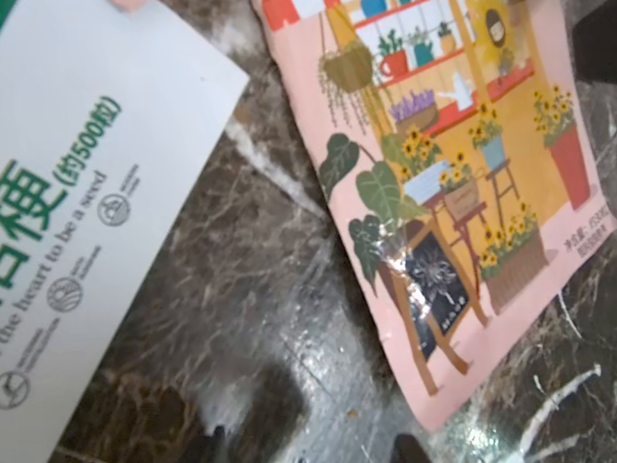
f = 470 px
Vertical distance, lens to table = 98 mm
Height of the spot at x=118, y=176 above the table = 0 mm
